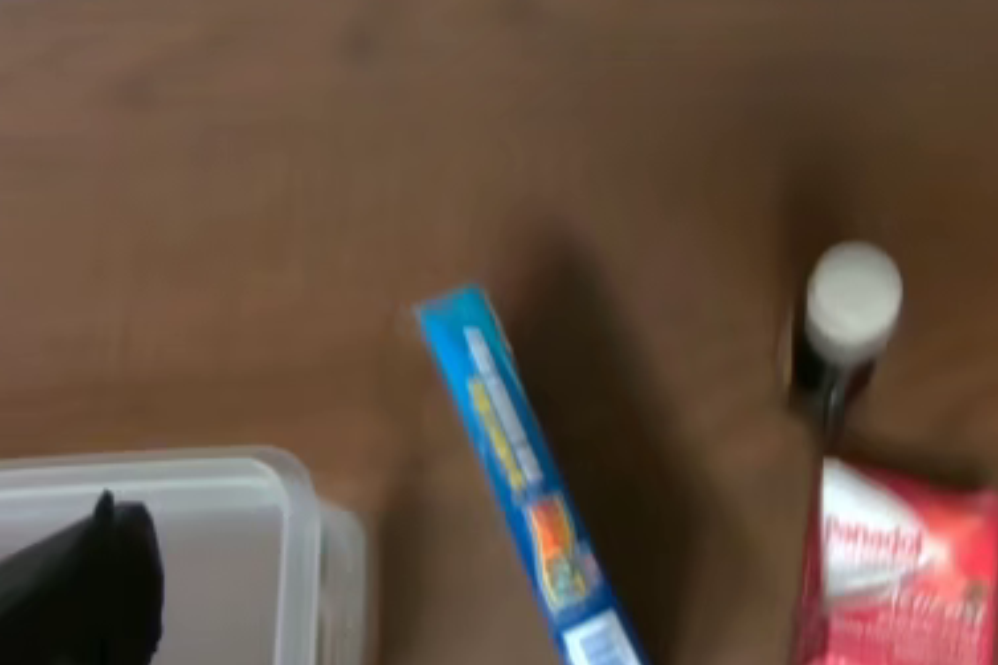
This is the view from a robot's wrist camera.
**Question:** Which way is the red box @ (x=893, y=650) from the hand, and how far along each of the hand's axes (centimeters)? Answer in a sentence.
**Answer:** The hand-frame displacement from the fingertips to the red box is 11.3 centimetres right, 18.8 centimetres down and 15.6 centimetres forward.

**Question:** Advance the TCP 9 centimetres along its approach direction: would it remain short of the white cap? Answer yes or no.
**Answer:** Yes

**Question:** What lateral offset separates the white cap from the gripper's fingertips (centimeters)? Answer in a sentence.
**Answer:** Lining my fingers up with the white cap takes a sideways move of 9.2 centimetres right.

